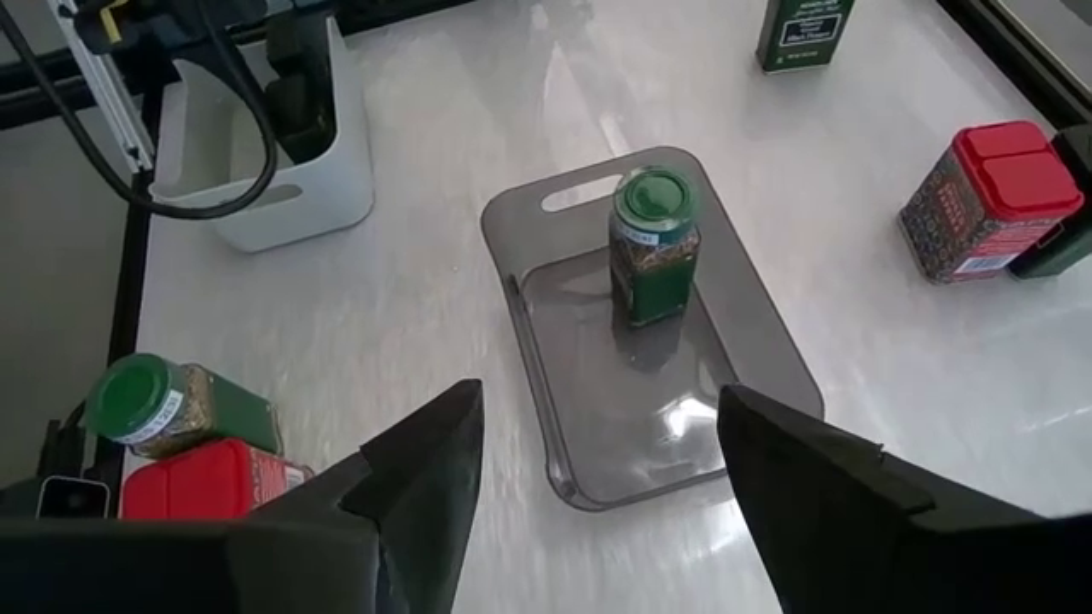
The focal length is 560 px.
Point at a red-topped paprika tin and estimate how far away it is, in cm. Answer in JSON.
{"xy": [995, 195], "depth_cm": 30.6}
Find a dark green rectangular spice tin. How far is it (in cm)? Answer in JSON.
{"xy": [794, 48], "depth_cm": 45.0}
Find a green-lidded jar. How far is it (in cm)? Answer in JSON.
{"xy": [164, 406], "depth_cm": 28.0}
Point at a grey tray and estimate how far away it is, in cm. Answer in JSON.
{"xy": [627, 382], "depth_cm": 36.5}
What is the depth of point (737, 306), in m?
0.336
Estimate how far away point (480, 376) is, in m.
0.381
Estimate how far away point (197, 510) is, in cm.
27.5
